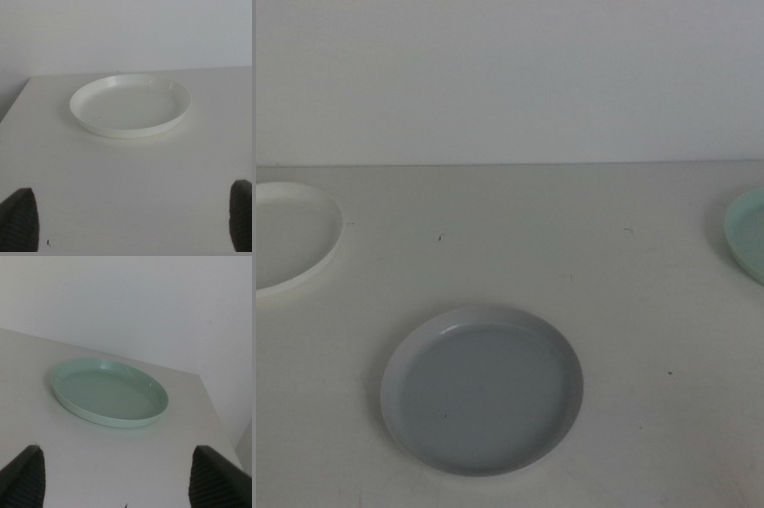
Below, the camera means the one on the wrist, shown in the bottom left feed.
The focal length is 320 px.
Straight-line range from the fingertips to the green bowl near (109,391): 395mm.
